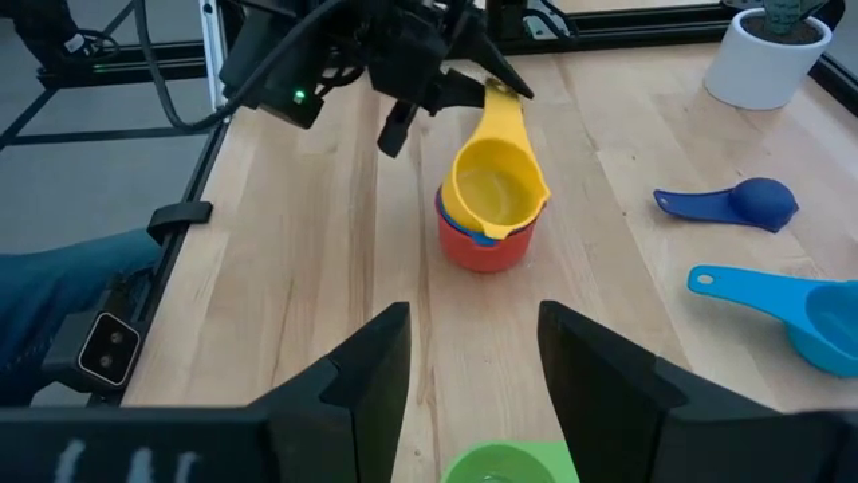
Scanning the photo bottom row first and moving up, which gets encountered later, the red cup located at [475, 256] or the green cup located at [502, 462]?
the red cup
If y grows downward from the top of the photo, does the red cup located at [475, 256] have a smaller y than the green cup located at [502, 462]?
yes
